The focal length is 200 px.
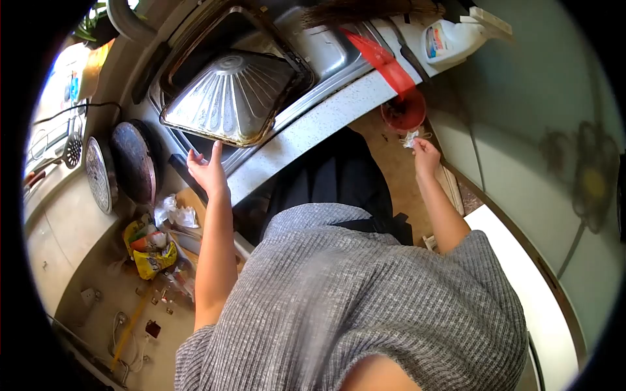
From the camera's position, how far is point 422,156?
0.440 m

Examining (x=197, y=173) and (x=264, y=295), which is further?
(x=197, y=173)

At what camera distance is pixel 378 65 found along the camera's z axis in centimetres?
35.2

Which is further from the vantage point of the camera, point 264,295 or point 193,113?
point 193,113

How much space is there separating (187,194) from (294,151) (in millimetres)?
383

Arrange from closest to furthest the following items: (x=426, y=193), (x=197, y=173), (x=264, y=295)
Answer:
(x=264, y=295)
(x=197, y=173)
(x=426, y=193)

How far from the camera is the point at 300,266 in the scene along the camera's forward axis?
0.231m

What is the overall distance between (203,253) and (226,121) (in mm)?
280

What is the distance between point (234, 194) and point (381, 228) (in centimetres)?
40.8

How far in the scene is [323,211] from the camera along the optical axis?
365 mm

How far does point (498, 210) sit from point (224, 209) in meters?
1.016

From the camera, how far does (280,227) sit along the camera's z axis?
37.4 centimetres

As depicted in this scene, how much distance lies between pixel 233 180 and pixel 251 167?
0.075 m

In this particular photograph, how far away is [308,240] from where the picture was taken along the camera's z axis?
257 millimetres

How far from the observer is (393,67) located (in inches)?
13.83

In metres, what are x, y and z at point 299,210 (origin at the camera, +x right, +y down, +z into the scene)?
(-0.057, 0.021, 0.380)

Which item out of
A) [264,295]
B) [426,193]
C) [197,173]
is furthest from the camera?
[426,193]

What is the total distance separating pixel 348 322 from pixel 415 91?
106.1cm

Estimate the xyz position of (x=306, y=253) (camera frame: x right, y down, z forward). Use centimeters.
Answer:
(-2.8, 6.8, 24.7)

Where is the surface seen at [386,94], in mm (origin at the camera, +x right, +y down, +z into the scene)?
(129, -238, 393)

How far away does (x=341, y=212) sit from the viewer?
1.189 ft

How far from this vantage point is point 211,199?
0.329 metres
